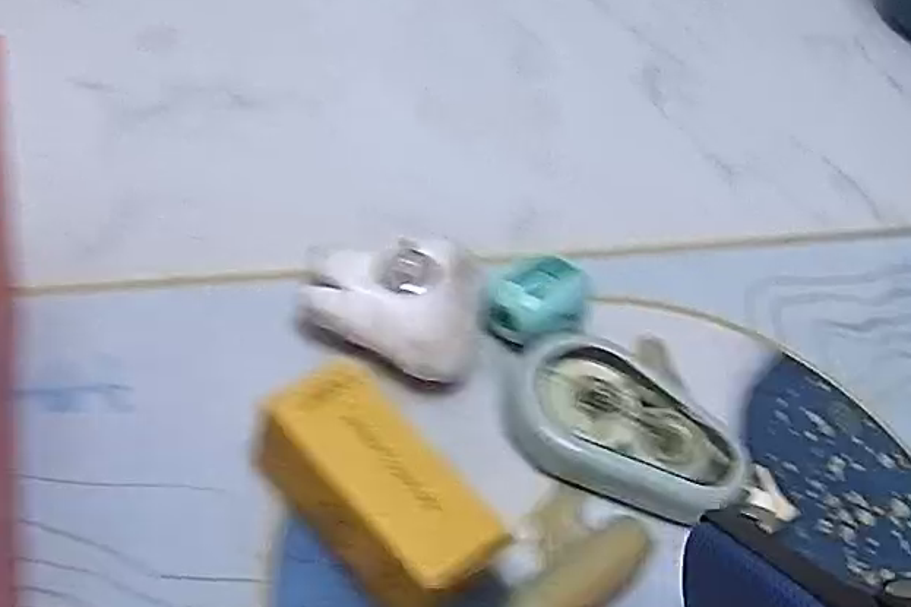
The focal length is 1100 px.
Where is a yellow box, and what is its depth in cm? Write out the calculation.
Pixel: (383, 493)
Edge pixels: (282, 388), (464, 588)
Span in the image = sqrt((464 - 282)^2 + (588 - 388)^2) = 270 px
Real span ≈ 7.4 cm
Distance from the camera = focal length * real span / span in the image = 1100 * 7.4 / 270 = 30.1 cm
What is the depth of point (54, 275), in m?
0.357
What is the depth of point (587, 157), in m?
0.437
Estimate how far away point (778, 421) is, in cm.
35.8
